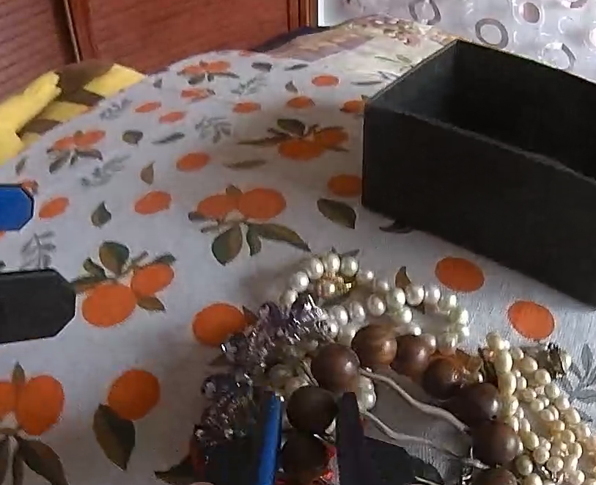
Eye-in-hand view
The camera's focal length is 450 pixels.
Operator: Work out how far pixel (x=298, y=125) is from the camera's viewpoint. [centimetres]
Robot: Approx. 28.3cm
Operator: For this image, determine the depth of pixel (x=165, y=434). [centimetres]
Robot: Approx. 13.6cm
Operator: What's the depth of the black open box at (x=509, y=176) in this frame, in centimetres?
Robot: Approx. 15.7cm
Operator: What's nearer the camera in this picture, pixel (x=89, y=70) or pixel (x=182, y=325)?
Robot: Pixel (x=182, y=325)
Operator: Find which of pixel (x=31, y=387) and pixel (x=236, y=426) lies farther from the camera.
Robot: Pixel (x=31, y=387)
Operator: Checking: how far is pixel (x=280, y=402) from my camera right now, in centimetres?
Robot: Approx. 11.1cm
